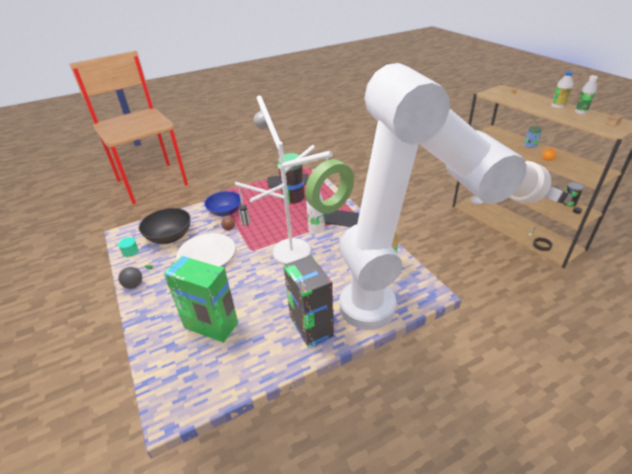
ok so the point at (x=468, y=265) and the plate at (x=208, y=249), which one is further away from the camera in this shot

point at (x=468, y=265)

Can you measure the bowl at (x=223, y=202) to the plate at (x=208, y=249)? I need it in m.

0.22

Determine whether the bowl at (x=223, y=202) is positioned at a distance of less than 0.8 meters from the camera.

no

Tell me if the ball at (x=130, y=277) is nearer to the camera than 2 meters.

yes

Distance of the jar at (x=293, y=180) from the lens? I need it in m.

1.24

